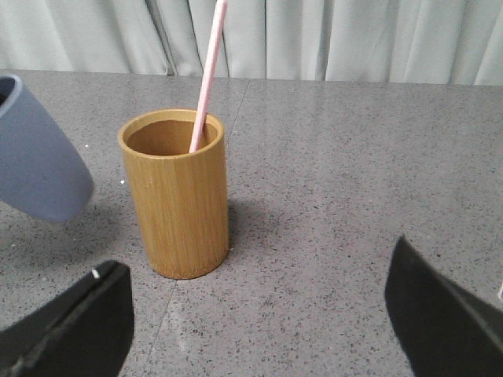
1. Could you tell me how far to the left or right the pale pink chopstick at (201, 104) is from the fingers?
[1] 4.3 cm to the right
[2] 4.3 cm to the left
[2]
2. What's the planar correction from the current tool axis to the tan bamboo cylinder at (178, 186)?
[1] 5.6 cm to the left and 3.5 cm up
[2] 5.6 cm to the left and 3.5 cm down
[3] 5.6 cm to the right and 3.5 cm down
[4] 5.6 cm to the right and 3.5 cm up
[2]
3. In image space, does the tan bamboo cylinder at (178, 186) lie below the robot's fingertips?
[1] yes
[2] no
[2]
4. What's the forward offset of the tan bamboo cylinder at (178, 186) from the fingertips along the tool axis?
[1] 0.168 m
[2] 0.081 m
[1]
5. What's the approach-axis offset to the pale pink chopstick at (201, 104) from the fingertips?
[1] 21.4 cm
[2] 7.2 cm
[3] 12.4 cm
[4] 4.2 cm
[1]
